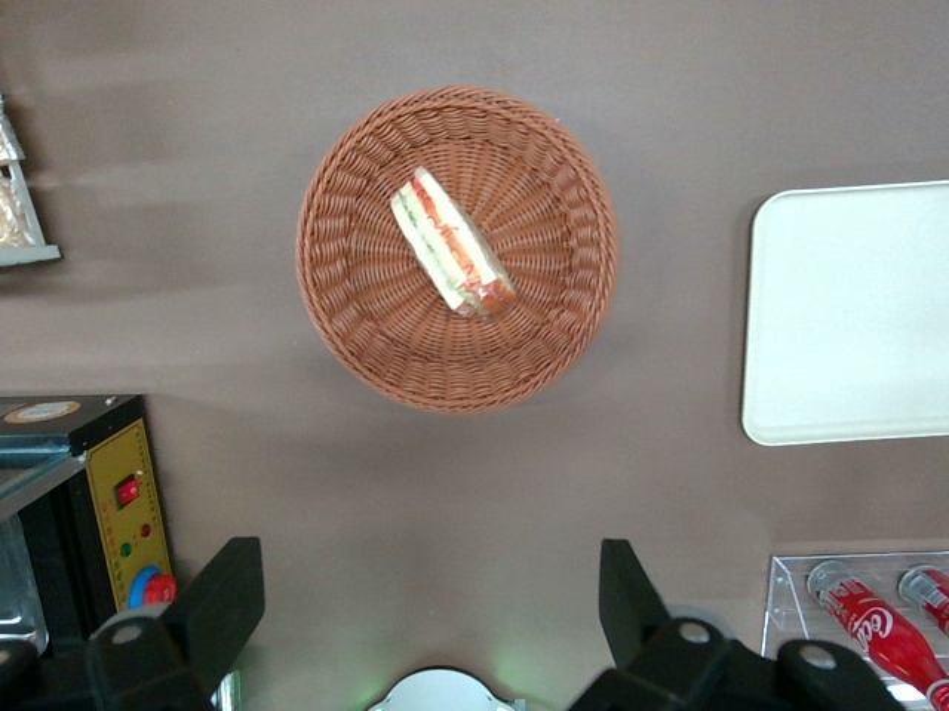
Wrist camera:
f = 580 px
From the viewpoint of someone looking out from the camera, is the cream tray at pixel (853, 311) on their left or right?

Right

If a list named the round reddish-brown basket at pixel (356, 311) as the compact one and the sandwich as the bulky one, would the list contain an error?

Yes

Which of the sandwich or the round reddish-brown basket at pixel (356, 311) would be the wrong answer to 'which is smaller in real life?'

The round reddish-brown basket

